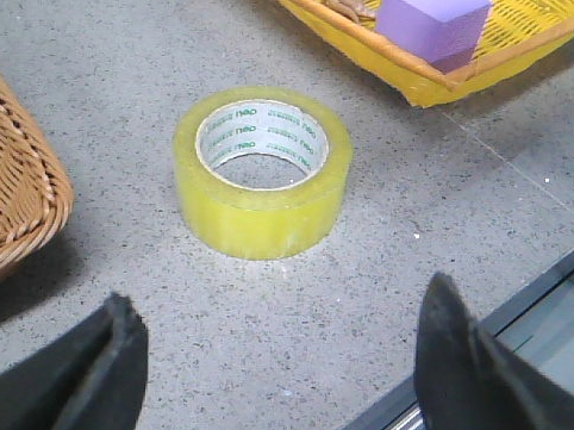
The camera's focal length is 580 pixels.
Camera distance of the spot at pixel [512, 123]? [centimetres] Close to 46.2 centimetres.
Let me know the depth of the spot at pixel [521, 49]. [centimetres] The camera is 40.3 centimetres from the spot at pixel [521, 49].
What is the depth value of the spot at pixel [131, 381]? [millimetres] Maybe 103 millimetres.
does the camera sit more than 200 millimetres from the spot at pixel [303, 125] yes
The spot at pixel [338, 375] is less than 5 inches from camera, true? no
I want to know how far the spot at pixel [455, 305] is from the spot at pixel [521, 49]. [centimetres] About 35.2 centimetres apart.
